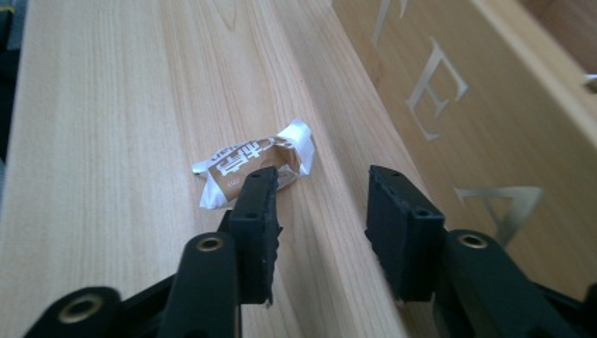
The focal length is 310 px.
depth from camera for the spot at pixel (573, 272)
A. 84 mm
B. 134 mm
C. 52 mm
A

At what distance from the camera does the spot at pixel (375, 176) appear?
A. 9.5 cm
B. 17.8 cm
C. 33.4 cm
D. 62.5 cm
A

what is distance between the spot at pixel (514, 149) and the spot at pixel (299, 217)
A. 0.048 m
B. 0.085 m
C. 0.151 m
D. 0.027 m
B

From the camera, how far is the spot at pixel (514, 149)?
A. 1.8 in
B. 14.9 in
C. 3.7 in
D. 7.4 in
C

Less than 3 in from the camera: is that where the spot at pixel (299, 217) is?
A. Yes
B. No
B

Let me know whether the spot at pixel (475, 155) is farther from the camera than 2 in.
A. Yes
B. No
A

